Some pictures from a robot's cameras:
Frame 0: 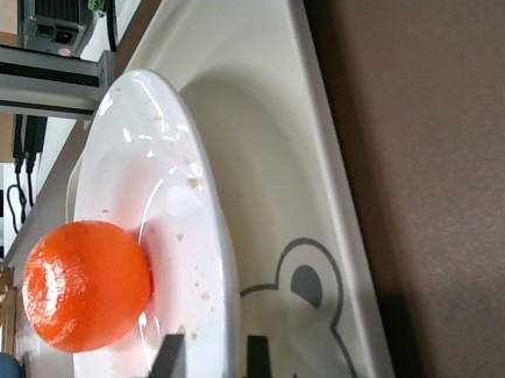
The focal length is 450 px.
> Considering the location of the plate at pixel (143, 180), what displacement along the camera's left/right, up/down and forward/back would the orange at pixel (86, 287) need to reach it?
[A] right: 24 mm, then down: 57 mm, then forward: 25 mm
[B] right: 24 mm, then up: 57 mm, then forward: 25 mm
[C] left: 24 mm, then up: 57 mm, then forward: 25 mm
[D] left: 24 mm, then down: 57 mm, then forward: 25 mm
B
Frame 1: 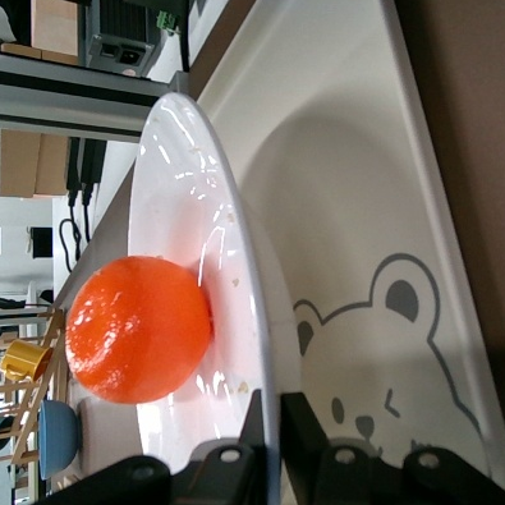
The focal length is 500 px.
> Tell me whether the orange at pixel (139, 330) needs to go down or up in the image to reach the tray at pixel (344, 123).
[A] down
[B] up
B
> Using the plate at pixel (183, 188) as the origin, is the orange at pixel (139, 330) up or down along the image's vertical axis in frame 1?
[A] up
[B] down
B
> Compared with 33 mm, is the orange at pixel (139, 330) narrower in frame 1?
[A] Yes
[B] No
B
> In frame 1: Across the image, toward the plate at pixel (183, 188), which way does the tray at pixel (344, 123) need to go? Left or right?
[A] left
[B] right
A
